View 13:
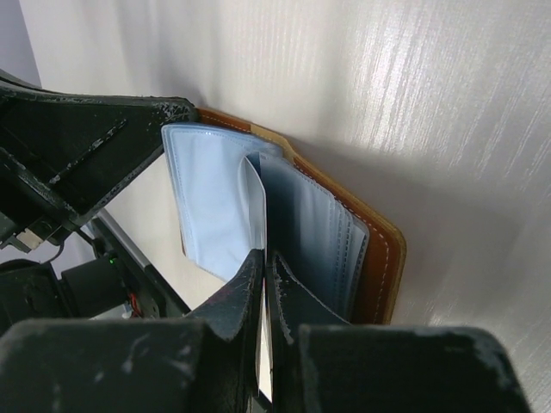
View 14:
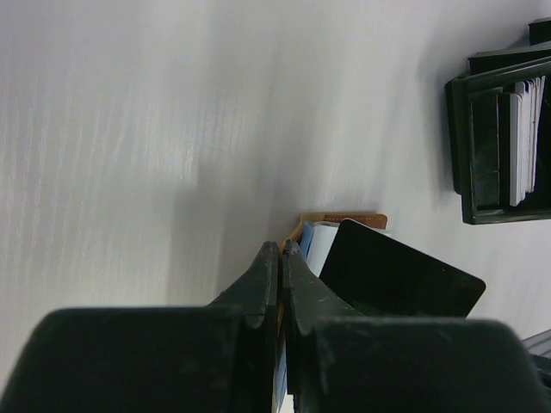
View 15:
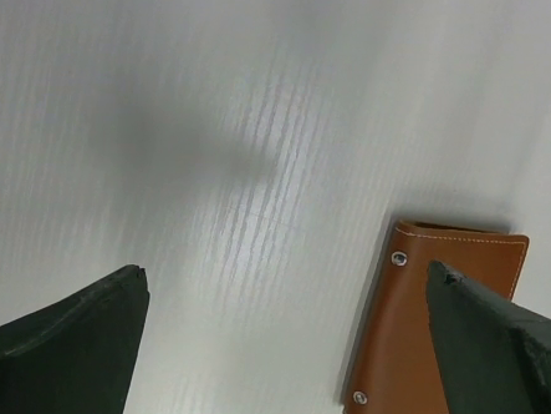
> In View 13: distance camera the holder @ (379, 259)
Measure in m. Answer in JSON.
{"answer_m": 0.123}
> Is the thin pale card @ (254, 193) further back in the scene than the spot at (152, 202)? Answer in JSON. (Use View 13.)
{"answer": false}
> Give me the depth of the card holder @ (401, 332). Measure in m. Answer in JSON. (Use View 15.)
{"answer_m": 0.224}
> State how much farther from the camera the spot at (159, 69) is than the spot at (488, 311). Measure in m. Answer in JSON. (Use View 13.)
{"answer_m": 0.108}
